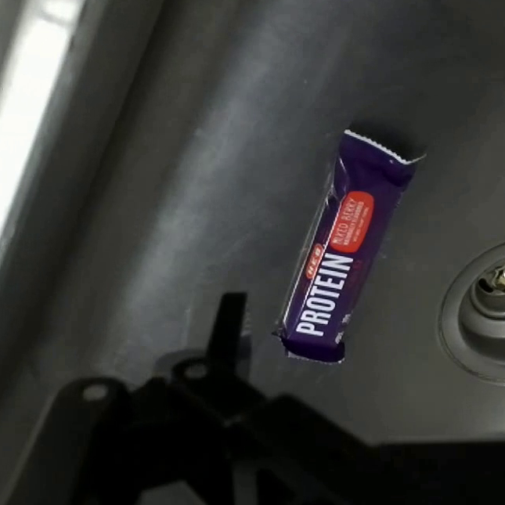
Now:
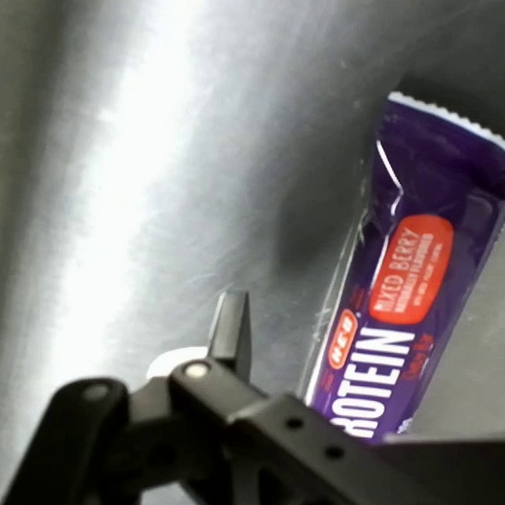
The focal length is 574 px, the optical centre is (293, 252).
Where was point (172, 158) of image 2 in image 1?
[231, 157]
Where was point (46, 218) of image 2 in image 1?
[162, 185]
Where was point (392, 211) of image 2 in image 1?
[344, 189]
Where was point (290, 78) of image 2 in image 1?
[295, 120]
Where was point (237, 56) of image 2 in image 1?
[270, 108]
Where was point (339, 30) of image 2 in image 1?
[320, 98]
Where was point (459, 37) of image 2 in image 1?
[378, 104]
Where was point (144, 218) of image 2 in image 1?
[211, 189]
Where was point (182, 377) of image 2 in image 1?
on the gripper
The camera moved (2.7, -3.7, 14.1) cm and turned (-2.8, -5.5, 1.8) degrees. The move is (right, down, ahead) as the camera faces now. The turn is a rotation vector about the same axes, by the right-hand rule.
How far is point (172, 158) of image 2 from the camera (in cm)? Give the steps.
In image 1: (231, 157)
Lens distortion: small
Corrected for the turn = (231, 157) rotated by (2.8, 5.5, -1.8) degrees = (283, 130)
Disparity in x = 283 - 172 = 111 px
Pixels from centre = 283 - 293 = -10 px
Depth = (focal length · move right - pixels from centre · move ahead) / disparity = (574 · 2.7 - (-10) · 14.1) / 111 = (1549.8 - (-141)) / 111 = 1690.8 / 111 = 15.2 cm
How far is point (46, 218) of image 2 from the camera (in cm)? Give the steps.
In image 1: (162, 185)
Lens distortion: small
Corrected for the turn = (162, 185) rotated by (2.8, 5.5, -1.8) degrees = (216, 161)
Disparity in x = 216 - 46 = 170 px
Pixels from centre = 216 - 293 = -77 px
Depth = (focal length · move right - pixels from centre · move ahead) / disparity = (574 · 2.7 - (-77) · 14.1) / 170 = (1549.8 - (-1085.7)) / 170 = 2635.5 / 170 = 15.5 cm
